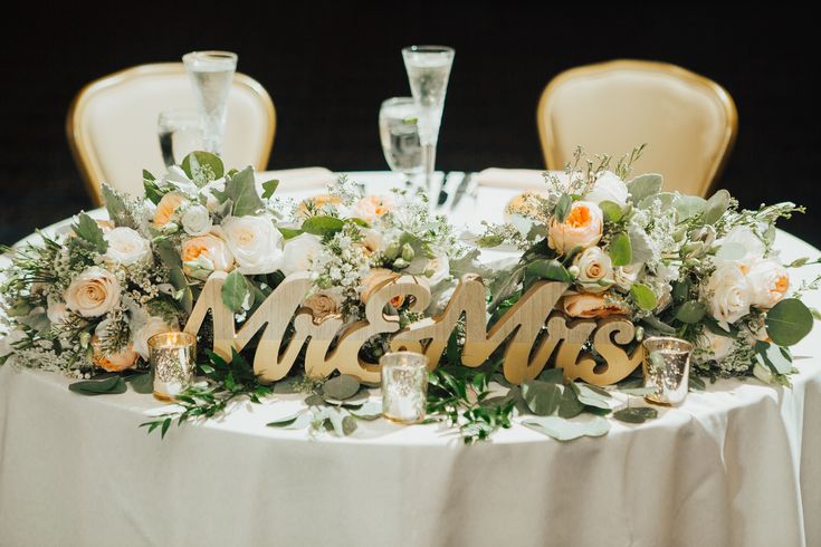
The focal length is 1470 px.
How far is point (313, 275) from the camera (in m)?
1.65
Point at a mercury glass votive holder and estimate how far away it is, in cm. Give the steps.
Pixel: (667, 368)
Opposite edges: (667, 336), (667, 404)
Size in the image = 404 − 336 = 68 px
Actual size ≈ 7.5 cm
Depth = focal length × actual size / size in the image = 1470 × 7.5 / 68 = 162.1 cm
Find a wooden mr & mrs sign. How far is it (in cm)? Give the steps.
Pixel: (420, 333)
Opposite edges: (189, 323), (638, 346)
Size in the image = √((638 − 189)² + (346 − 323)²) = 450 px
Actual size ≈ 50.8 cm
Depth = focal length × actual size / size in the image = 1470 × 50.8 / 450 = 165.9 cm
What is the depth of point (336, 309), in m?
1.69
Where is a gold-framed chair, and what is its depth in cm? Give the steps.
Pixel: (133, 125)
Opposite edges: (66, 132), (274, 112)
Size in the image = √((274 − 66)² + (132 − 112)²) = 209 px
Actual size ≈ 39.8 cm
Depth = focal length × actual size / size in the image = 1470 × 39.8 / 209 = 279.9 cm
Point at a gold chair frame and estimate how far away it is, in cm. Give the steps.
Pixel: (124, 76)
Opposite edges: (66, 132), (269, 96)
Size in the image = √((269 − 66)² + (132 − 96)²) = 206 px
Actual size ≈ 37.9 cm
Depth = focal length × actual size / size in the image = 1470 × 37.9 / 206 = 270.5 cm
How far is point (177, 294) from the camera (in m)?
1.67
